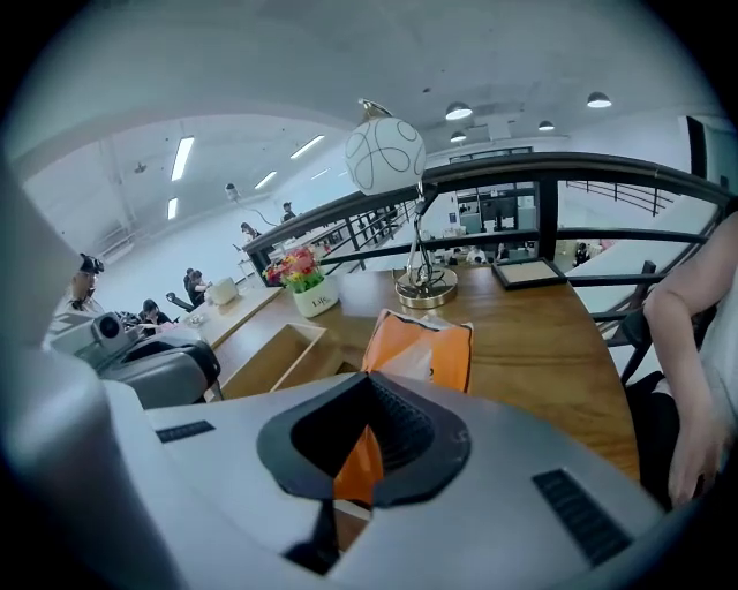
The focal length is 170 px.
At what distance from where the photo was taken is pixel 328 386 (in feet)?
0.296

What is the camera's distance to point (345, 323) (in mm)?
403

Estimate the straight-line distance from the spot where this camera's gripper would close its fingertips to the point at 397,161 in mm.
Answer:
245

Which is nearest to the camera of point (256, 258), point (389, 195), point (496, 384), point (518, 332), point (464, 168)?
point (496, 384)

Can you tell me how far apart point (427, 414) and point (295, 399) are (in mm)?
62

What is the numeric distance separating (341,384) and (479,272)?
43.7cm

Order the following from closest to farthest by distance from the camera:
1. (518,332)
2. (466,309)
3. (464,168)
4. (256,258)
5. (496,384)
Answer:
(496,384) → (518,332) → (466,309) → (464,168) → (256,258)

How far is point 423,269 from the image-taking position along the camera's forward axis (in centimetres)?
37.8

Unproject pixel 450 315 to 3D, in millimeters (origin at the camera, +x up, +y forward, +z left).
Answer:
(-49, 317, -157)

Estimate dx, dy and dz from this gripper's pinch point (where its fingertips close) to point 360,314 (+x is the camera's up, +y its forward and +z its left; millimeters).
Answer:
(-6, 310, 14)

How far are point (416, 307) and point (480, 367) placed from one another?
179 millimetres

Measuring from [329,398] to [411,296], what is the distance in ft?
1.036

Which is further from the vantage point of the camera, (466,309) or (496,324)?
(466,309)

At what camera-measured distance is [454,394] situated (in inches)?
3.03

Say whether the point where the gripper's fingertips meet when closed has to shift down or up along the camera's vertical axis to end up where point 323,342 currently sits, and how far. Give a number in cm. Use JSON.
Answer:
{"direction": "down", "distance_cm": 3.0}

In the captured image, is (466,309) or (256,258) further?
(256,258)

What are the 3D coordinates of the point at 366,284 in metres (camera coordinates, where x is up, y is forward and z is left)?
(0.018, 0.548, 0.010)

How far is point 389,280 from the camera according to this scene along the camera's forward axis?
0.519m

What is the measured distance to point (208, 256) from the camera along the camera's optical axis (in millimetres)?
3518

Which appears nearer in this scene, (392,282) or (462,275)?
(462,275)

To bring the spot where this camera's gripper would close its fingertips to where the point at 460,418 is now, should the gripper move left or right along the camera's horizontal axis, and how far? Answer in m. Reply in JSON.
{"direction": "right", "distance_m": 0.045}

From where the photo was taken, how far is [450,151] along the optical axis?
4.675 meters

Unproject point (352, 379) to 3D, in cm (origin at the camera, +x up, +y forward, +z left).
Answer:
(-5.4, 9.7, 1.0)

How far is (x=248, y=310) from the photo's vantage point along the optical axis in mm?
664

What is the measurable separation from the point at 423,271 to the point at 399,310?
0.103 meters

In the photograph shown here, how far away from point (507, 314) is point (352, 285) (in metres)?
0.440

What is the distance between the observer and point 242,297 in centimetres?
85.8
